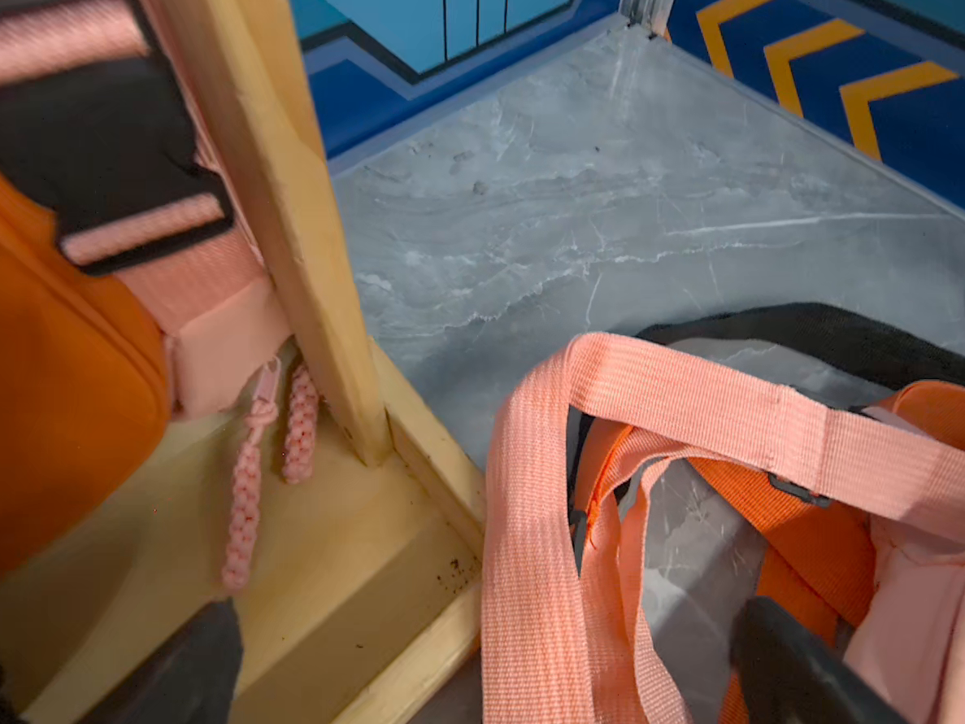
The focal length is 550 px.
In this shot, the vertical image direction of the pale wooden rack @ column 355, row 604 with respect to the wide pink strap @ column 740, row 418 is down.
The photo shows the pale wooden rack @ column 355, row 604, relative to the wide pink strap @ column 740, row 418, on the left.
